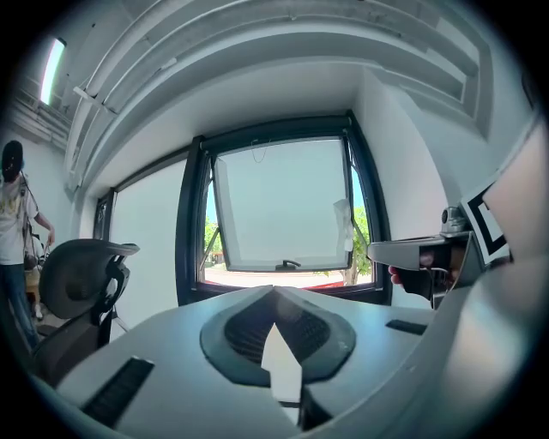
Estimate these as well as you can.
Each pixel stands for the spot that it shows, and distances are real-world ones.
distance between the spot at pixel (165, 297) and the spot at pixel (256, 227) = 92.6 centimetres.
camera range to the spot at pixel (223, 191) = 78.0 centimetres.
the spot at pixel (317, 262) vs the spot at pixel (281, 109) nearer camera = The spot at pixel (281, 109).
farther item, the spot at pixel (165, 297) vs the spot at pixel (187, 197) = The spot at pixel (165, 297).
